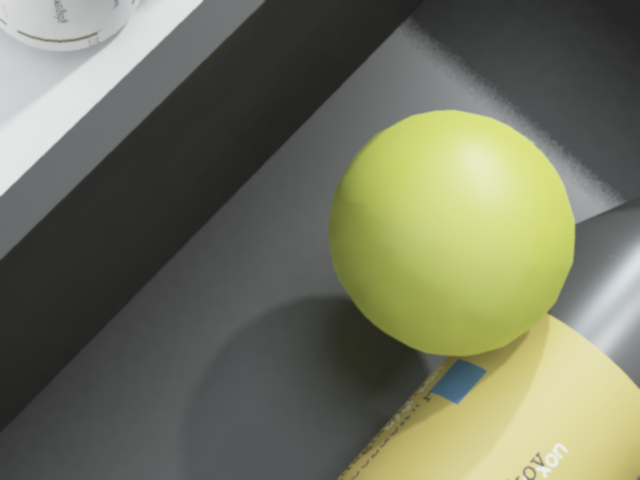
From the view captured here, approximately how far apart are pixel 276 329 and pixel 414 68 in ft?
0.39

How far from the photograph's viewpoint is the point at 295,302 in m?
0.58

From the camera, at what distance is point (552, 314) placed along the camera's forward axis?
1.701 ft

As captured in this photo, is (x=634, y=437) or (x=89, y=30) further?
(x=89, y=30)

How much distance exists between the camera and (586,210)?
60.4cm

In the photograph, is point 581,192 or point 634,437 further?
point 581,192

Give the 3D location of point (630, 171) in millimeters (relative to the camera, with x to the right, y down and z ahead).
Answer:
(121, -27, 610)

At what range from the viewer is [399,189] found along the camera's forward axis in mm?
476

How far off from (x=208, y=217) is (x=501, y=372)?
0.445 ft

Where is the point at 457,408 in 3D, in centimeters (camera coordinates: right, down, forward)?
(4.5, 5.5, 50.9)

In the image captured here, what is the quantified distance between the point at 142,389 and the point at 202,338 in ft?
0.10

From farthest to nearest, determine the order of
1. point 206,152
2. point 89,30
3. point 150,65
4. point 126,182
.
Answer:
point 89,30
point 206,152
point 126,182
point 150,65

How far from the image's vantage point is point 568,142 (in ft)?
2.00

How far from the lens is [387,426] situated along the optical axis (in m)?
0.53

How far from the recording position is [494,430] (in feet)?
1.64

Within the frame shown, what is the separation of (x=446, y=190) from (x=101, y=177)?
0.351ft

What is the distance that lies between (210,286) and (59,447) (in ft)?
0.27

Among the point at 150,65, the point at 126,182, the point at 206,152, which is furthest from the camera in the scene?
the point at 206,152

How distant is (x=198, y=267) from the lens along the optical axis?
584mm

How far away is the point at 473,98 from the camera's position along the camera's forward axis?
61.3 cm

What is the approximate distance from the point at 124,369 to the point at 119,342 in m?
0.01

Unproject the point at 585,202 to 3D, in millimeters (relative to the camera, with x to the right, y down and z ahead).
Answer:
(103, -15, 605)
